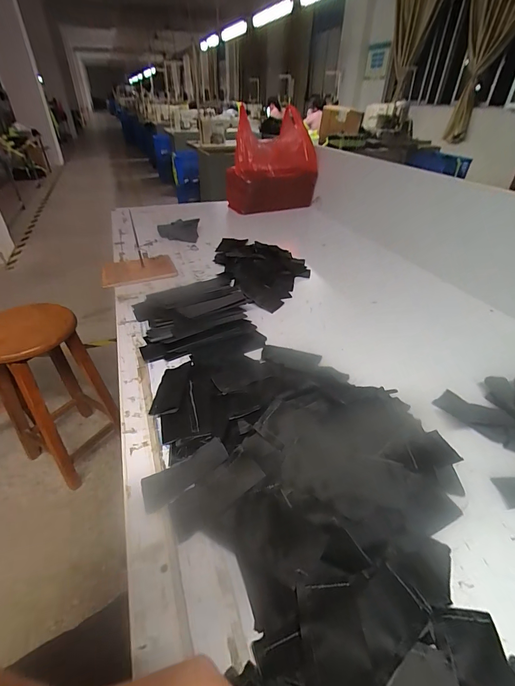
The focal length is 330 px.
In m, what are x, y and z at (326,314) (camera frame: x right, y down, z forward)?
(0.163, -0.069, 0.781)

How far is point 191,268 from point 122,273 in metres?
0.199

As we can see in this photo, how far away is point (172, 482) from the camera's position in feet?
1.403

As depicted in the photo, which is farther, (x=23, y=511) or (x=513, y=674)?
(x=23, y=511)

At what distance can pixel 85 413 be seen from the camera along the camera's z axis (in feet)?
4.846

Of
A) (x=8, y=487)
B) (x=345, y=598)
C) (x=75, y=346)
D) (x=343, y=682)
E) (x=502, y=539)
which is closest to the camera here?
(x=343, y=682)

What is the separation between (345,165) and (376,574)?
1410mm

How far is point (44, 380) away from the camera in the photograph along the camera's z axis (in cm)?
155.6

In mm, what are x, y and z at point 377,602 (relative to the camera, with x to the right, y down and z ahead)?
(116, 250, 318)

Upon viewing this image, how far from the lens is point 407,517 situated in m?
0.376

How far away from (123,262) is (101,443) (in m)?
0.775

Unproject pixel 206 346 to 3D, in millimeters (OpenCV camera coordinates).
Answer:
(-97, 6, 635)

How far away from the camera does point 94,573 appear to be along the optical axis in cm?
102.7

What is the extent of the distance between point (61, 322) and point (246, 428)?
851mm

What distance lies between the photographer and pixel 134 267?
3.248ft

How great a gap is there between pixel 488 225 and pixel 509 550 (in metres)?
0.780

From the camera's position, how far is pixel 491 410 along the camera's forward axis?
516mm

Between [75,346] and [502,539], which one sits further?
[75,346]

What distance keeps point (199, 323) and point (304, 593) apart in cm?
47.0

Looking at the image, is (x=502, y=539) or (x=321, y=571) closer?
(x=321, y=571)

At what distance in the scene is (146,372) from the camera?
60.2 cm

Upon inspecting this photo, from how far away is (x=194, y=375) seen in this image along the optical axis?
0.576 meters

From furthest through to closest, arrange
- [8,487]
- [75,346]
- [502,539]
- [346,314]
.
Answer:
1. [8,487]
2. [75,346]
3. [346,314]
4. [502,539]
